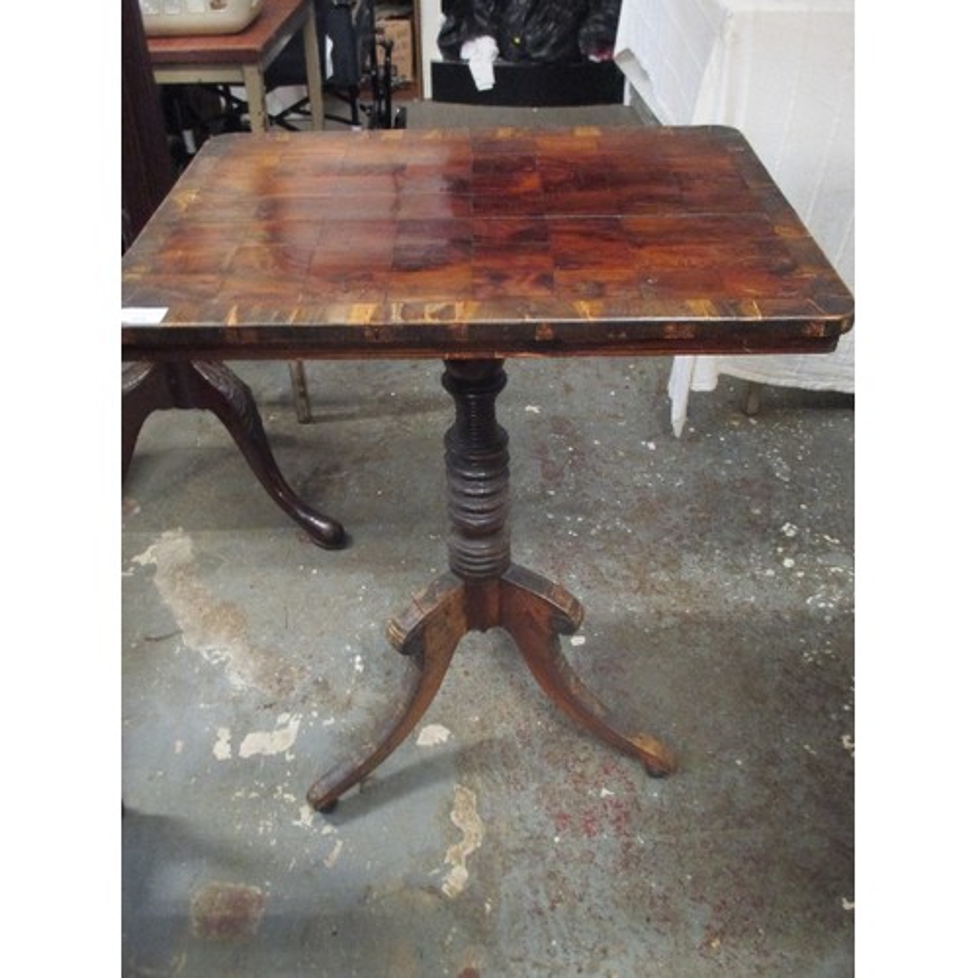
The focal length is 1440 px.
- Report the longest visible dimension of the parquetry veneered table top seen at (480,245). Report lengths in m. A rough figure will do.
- ~0.66 meters.
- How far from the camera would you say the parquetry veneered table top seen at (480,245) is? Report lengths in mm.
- ~1392 millimeters.
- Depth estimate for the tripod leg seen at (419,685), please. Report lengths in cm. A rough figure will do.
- ~170 centimeters.
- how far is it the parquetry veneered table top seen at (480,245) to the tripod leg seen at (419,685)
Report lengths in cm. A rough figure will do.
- ~56 centimeters.
